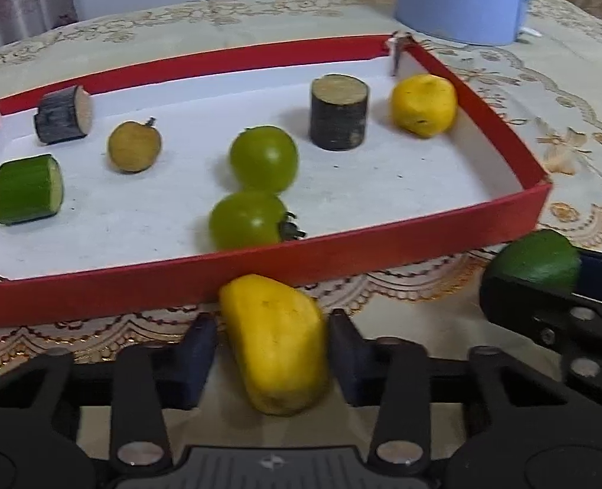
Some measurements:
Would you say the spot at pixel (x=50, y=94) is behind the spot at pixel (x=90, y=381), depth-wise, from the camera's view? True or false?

true

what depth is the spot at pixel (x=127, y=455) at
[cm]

6.0 centimeters

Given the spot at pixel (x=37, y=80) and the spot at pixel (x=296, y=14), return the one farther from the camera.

the spot at pixel (x=296, y=14)

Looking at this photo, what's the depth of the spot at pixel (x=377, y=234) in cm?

16.6 centimeters

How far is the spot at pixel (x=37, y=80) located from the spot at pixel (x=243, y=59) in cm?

22.6 centimeters

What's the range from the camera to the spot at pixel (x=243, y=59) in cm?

29.7 centimeters

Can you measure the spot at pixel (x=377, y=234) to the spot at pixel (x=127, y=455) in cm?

12.5 centimeters

